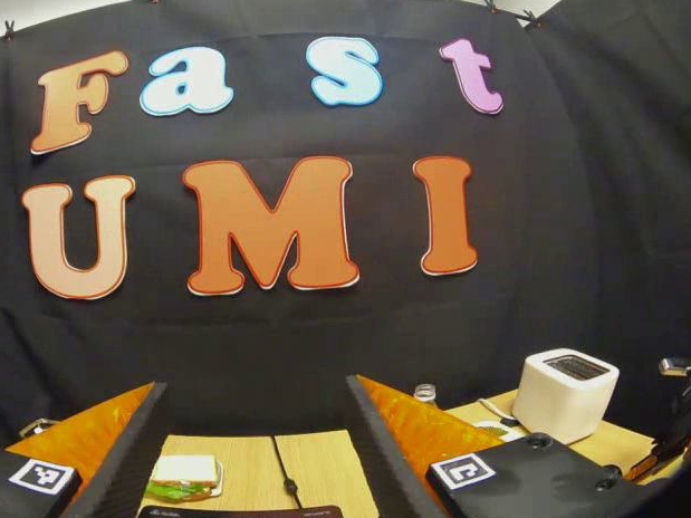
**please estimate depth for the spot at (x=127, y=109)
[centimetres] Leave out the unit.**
69.3

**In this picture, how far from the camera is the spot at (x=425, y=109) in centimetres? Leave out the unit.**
84.4

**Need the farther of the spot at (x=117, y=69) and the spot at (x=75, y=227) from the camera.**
spot at (x=117, y=69)

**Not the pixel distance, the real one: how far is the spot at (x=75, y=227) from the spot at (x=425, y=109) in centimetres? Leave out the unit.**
92.2

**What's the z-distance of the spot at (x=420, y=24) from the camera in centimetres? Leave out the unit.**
95.4

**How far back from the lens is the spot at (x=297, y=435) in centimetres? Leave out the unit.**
70.4

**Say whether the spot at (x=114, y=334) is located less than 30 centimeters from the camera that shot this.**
No.

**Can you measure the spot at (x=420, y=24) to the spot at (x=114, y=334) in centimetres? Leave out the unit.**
138.7

